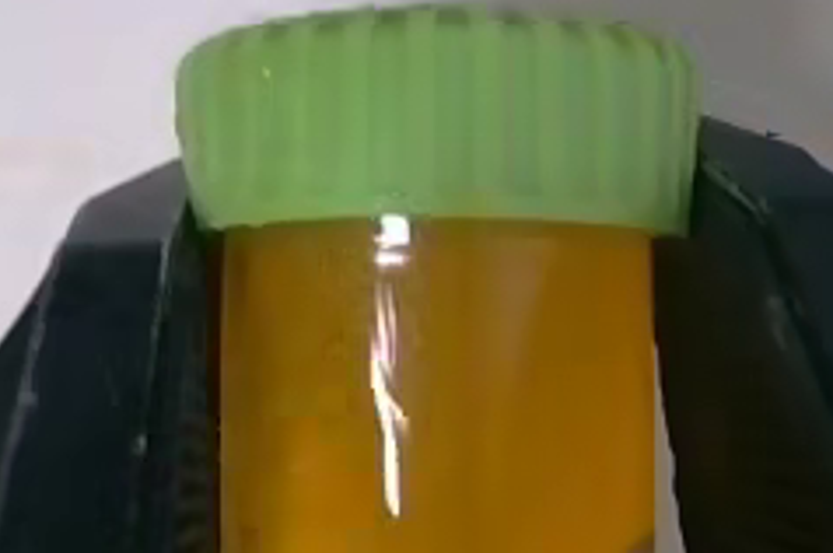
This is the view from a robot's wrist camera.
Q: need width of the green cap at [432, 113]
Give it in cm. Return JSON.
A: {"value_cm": 1.2}
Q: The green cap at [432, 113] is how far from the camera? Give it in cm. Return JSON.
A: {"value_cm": 7.8}
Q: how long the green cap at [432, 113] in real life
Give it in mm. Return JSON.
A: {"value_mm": 32}
